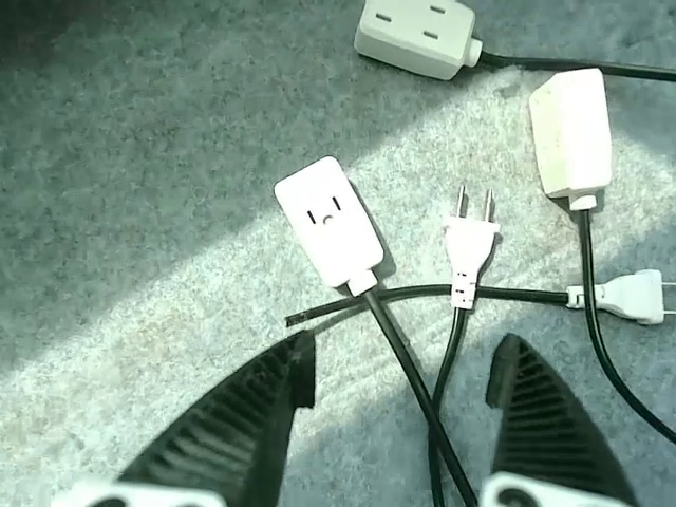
> What's the range from the camera to pixel 652,32, in cm? Format: JSON
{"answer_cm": 24.3}
> Determine the distance from pixel 336,476 to pixel 26,119. Report lengths in cm. Format: JSON
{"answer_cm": 22.2}
> I'd like the distance from the camera to pixel 509,22. Report lengths in cm. Format: JSON
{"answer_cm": 24.1}
> Work out how far pixel 336,476 is from the camera's viewpoint. Report lengths in cm. Format: JSON
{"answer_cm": 21.4}
> How far off is pixel 26,119 from whoever took this picture, in cm? Format: JSON
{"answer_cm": 22.9}
> Compute the norm of the vector from pixel 104,57 to pixel 652,32. Report lengths in cm. Format: JSON
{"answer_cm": 27.5}
